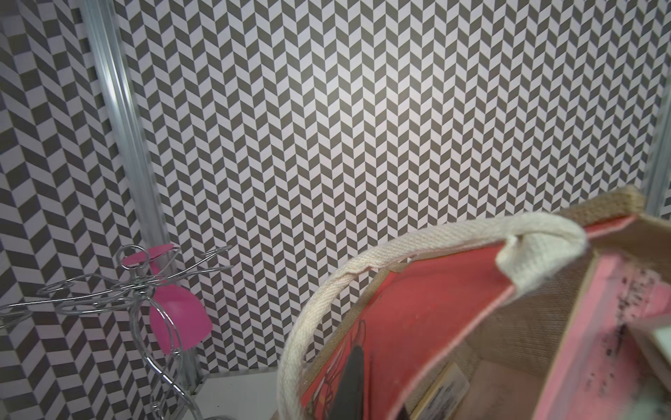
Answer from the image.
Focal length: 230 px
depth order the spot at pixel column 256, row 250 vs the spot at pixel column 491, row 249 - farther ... the spot at pixel column 256, row 250
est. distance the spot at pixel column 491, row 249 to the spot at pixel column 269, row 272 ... 53.0 centimetres
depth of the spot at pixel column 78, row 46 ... 37.3 centimetres
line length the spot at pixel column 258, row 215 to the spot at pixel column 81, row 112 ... 30.4 centimetres
